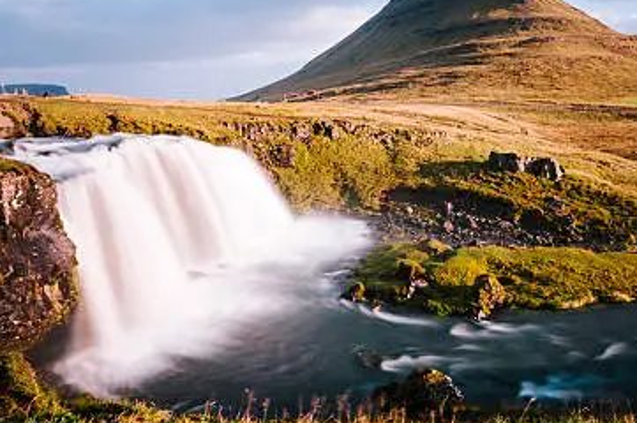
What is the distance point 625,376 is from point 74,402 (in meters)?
17.8

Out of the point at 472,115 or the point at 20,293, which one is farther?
the point at 472,115

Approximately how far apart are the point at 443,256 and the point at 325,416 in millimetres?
12841

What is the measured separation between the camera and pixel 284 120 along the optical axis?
1830 inches

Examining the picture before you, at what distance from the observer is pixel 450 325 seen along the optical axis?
19.9 m

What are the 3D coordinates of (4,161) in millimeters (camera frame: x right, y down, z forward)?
(-11973, -1895, 18757)

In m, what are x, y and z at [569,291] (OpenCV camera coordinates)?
(11.95, 3.84, 21.70)

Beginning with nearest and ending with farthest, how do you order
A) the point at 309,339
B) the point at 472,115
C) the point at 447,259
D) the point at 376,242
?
the point at 309,339, the point at 447,259, the point at 376,242, the point at 472,115

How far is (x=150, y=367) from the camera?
56.7 feet

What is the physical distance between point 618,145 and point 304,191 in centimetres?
5201

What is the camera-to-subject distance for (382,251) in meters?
27.8

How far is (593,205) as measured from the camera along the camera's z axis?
1365 inches

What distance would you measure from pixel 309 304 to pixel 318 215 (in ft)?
52.6

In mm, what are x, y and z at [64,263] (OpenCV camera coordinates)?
(-10200, 2132, 19538)

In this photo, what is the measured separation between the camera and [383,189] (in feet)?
135

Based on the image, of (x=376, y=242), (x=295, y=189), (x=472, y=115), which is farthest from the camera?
(x=472, y=115)

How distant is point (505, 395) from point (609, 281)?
1132cm

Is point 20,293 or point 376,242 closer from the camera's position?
point 20,293

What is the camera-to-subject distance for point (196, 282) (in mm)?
25180

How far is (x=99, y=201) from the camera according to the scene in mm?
23131

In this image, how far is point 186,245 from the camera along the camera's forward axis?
89.8 ft

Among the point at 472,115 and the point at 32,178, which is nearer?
the point at 32,178

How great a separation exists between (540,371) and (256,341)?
11.1 meters
